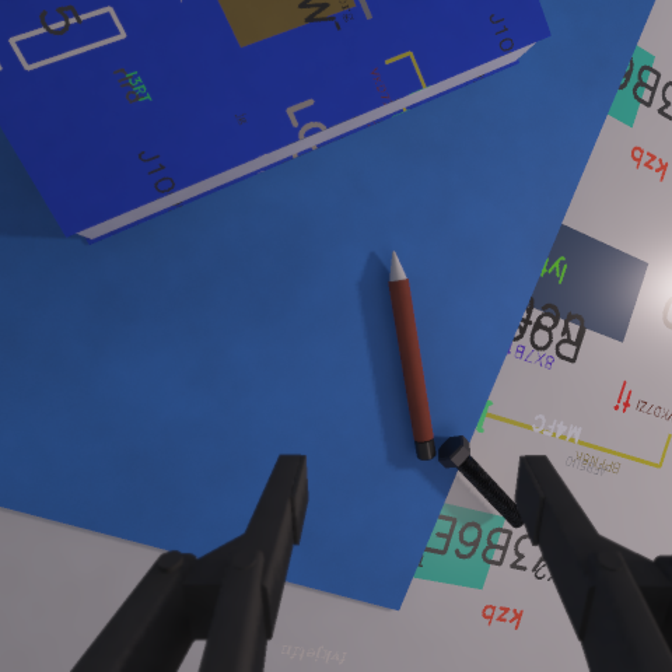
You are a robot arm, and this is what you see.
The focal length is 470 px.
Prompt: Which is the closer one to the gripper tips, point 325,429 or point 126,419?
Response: Nearer: point 325,429

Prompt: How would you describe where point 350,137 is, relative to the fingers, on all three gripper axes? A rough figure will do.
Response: 0.02 metres to the left, 0.10 metres up and 0.12 metres forward in the gripper frame.

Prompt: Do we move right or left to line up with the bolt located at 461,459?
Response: Right, judging by the image.

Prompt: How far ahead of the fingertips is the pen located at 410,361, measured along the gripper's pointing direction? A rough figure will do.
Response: I'd say 0.09 metres.

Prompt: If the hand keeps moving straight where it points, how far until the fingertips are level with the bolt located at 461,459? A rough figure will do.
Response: Roughly 0.08 metres.

